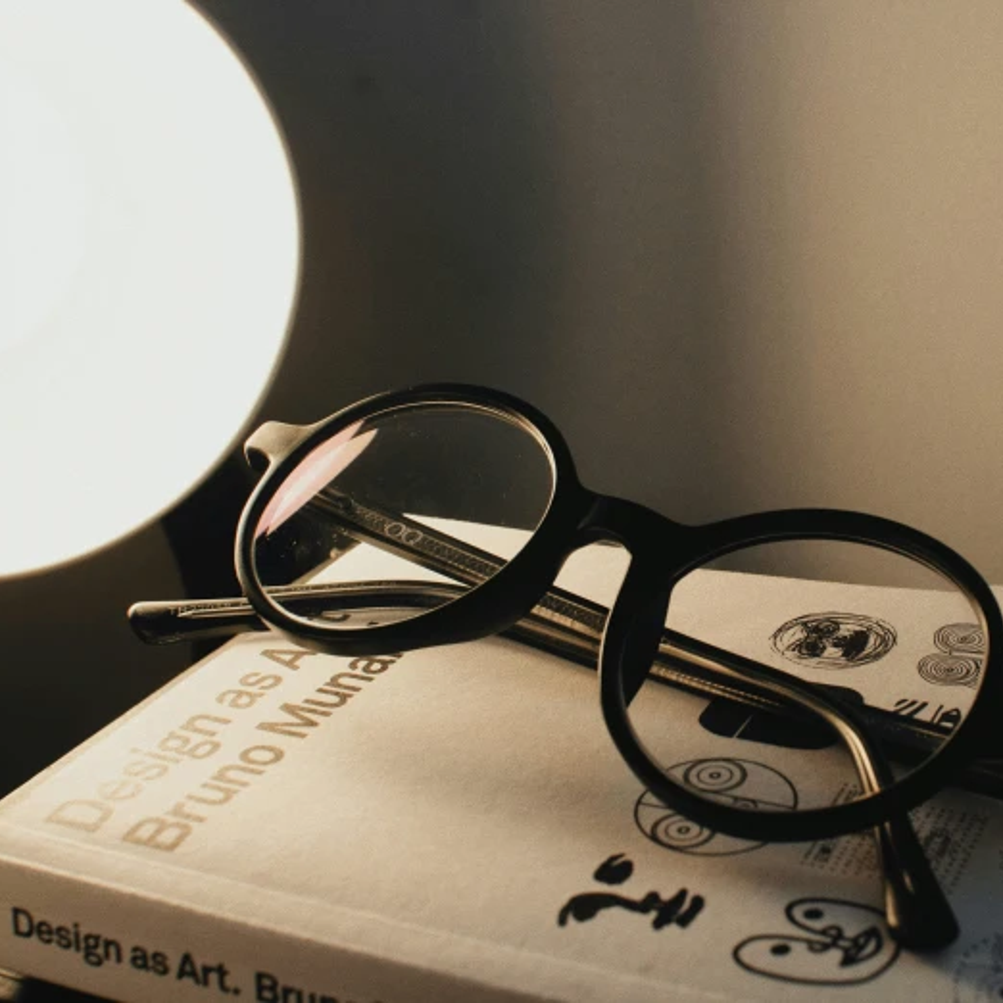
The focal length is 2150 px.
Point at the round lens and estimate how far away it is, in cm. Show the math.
Position in the image: (809, 644)
Edges: (644, 744), (975, 602)
Span in the image = √((975 - 644)² + (744 - 602)²) = 360 px
Physical span ≈ 5.2 cm
Distance = focal length × physical span / span in the image = 2150 × 5.2 / 360 = 31.1 cm
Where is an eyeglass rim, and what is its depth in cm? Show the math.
Position in the image: (473, 602)
Edges: (239, 575), (588, 494)
Span in the image = √((588 - 239)² + (575 - 494)²) = 358 px
Physical span ≈ 4.9 cm
Distance = focal length × physical span / span in the image = 2150 × 4.9 / 358 = 29.4 cm
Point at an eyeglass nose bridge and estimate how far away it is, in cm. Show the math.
Position in the image: (635, 529)
Edges: (587, 513), (686, 546)
Span in the image = √((686 - 587)² + (546 - 513)²) = 104 px
Physical span ≈ 1.4 cm
Distance = focal length × physical span / span in the image = 2150 × 1.4 / 104 = 28.9 cm
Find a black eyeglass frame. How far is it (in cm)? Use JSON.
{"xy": [644, 615], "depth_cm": 29.1}
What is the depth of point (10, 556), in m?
0.323
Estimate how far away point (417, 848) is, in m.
0.280
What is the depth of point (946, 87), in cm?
37.0
